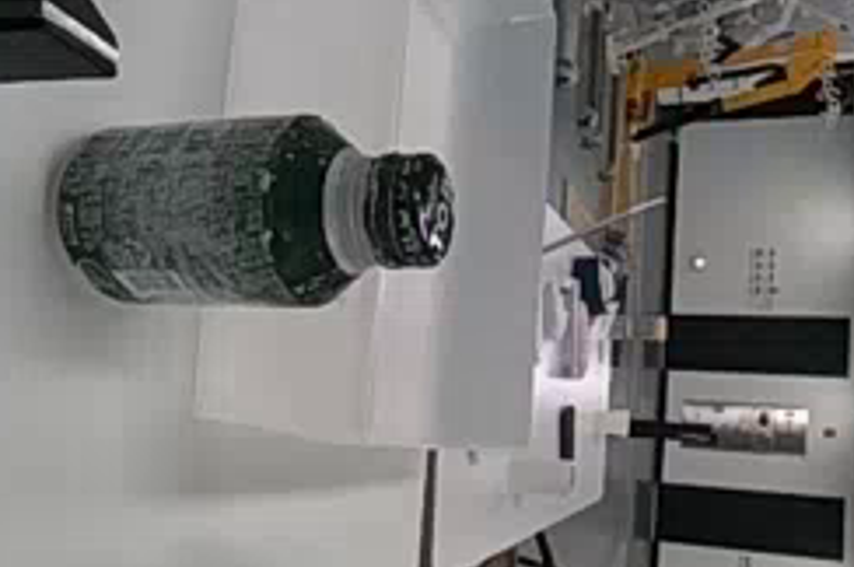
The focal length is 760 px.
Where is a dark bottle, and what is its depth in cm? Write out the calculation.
Location: (190, 211)
Opposite edges: (54, 211), (453, 211)
Size in the image = 453 − 54 = 399 px
Real size ≈ 13.8 cm
Depth = focal length × real size ÷ size in the image = 760 × 13.8 ÷ 399 = 26.3 cm
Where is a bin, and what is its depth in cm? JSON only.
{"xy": [309, 362], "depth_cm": 31.8}
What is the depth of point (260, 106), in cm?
33.4
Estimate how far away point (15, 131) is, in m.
0.247
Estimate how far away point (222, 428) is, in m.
0.354
